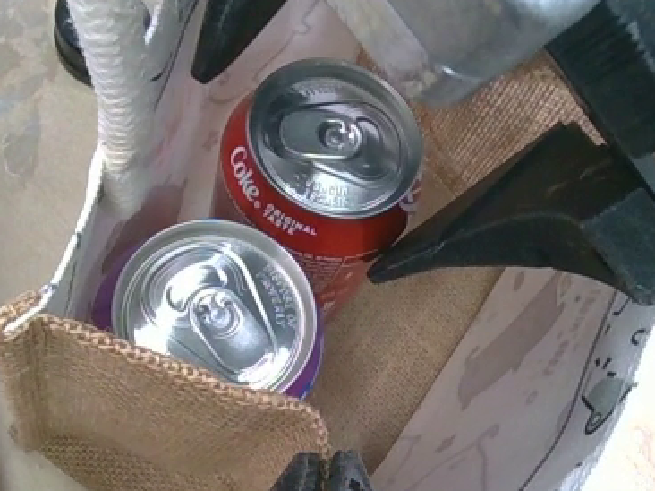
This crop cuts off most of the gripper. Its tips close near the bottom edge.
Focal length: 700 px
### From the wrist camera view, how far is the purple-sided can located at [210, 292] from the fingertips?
About 6.5cm.

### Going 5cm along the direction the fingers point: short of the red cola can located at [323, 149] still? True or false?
true

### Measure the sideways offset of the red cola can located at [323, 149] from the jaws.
From here, 0.3cm to the left.

